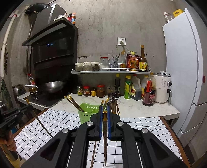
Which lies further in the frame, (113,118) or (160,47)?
(160,47)

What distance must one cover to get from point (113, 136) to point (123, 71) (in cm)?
68.8

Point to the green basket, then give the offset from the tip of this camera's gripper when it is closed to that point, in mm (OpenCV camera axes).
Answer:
(87, 114), offset (-87, 90, 236)

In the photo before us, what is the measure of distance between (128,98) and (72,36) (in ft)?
3.12

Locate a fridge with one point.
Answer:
(185, 64)

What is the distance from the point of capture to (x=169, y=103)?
63.2cm

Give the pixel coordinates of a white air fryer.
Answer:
(163, 89)

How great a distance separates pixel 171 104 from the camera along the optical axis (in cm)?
60.1

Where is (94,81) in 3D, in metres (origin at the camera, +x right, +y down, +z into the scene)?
(-0.117, -0.083, 0.907)

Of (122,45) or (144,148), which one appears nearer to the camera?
(144,148)

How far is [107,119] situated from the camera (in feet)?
0.30

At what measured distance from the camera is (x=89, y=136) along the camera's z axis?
0.07 meters

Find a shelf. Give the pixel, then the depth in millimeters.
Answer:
[110, 71], 717 millimeters

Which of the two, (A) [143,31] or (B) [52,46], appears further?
(B) [52,46]

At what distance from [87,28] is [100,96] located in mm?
841

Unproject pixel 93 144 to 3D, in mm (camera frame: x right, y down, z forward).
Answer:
(-49, 260, 305)

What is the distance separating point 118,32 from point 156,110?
0.87 m

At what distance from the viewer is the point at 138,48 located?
0.74 metres

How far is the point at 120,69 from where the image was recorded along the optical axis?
723mm

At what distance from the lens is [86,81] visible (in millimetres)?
922

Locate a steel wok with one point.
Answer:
[54, 86]

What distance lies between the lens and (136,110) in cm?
58.8

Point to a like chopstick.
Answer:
[105,142]
